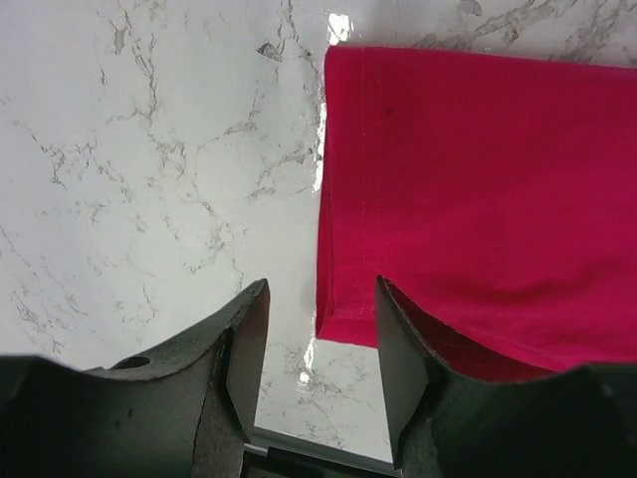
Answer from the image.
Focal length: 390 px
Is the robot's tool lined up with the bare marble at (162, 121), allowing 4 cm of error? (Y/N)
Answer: N.
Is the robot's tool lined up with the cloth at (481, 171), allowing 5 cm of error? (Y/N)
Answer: N.
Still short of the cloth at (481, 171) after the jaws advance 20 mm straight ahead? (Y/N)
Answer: Y.
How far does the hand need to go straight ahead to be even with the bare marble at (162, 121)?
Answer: Estimated 8.7 cm.
